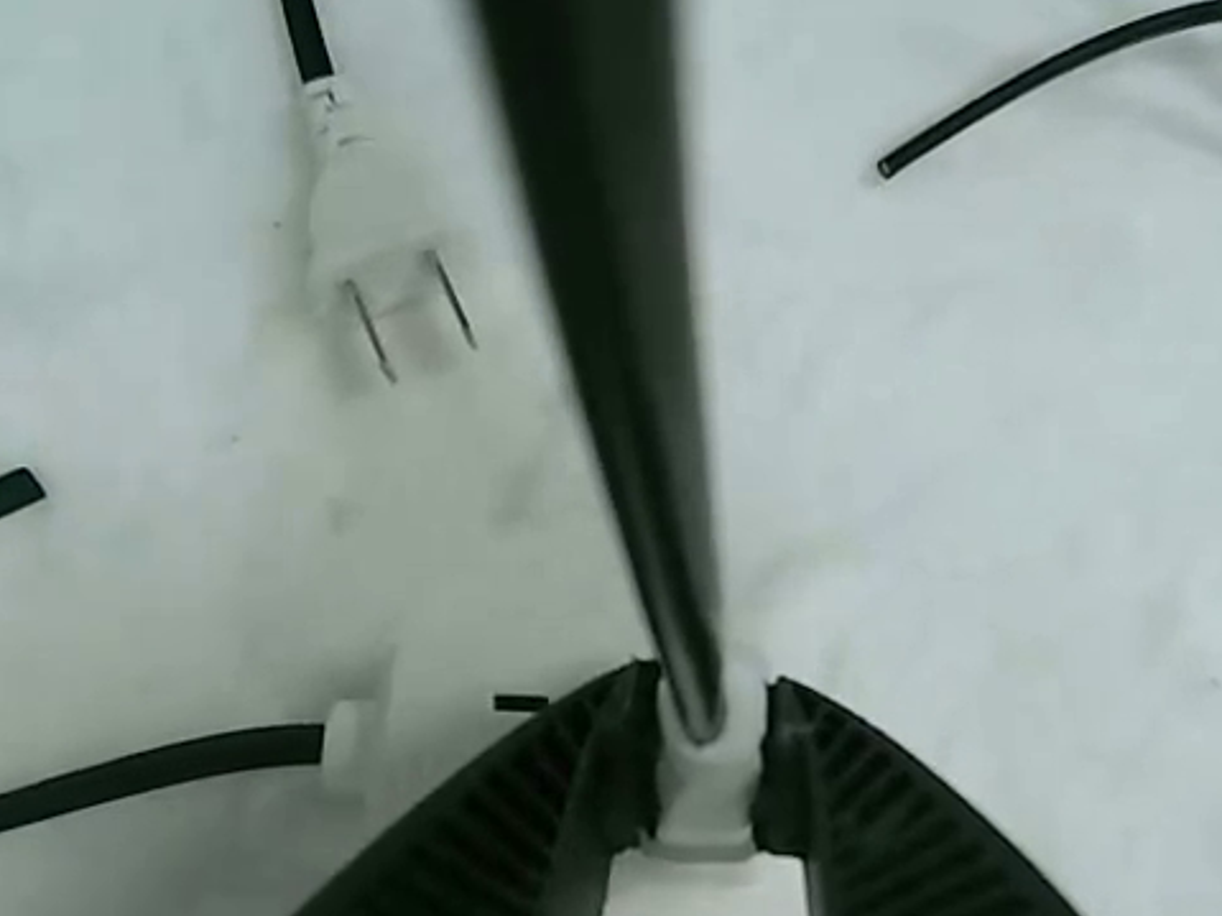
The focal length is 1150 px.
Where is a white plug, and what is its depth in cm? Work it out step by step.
Position in the image: (700, 807)
Edge pixels: (663, 754), (762, 761)
Span in the image = √((762 − 663)² + (761 − 754)²) = 99 px
Actual span ≈ 1.1 cm
Distance = focal length × actual span ÷ span in the image = 1150 × 1.1 ÷ 99 = 12.8 cm
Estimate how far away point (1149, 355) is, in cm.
18.1
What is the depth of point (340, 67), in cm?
18.5
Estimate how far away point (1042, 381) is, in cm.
17.8
